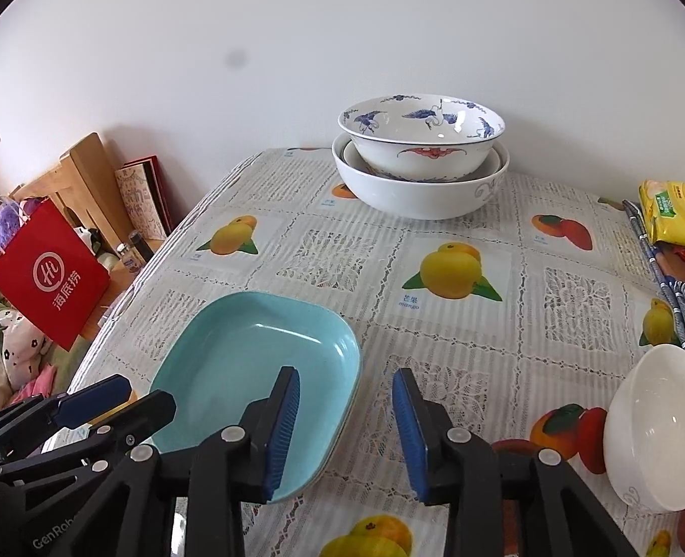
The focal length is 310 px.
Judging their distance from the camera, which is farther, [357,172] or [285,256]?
[285,256]

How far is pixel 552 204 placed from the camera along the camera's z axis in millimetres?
327

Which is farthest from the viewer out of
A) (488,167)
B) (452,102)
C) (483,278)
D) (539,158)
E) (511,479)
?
(539,158)

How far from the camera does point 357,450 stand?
0.18 metres

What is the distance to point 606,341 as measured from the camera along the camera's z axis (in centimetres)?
19.7

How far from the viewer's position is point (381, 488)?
0.533 feet

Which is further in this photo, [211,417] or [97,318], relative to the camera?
[97,318]

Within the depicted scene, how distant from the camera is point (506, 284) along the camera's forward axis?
25.2 cm

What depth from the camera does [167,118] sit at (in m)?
0.52

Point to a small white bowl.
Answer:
(662,428)

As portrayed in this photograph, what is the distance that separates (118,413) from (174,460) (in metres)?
0.07

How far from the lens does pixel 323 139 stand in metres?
0.47

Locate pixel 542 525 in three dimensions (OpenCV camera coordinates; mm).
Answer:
(44, 53, 40)

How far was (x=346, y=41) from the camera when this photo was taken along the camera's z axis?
345 millimetres

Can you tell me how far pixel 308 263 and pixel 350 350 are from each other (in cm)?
12.5

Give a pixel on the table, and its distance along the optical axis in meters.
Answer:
[456,383], 0.203 meters

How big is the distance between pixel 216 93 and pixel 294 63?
0.548ft

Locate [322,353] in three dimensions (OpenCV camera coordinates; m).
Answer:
(-0.014, 0.054, 0.219)

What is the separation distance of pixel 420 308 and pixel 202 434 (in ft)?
0.66
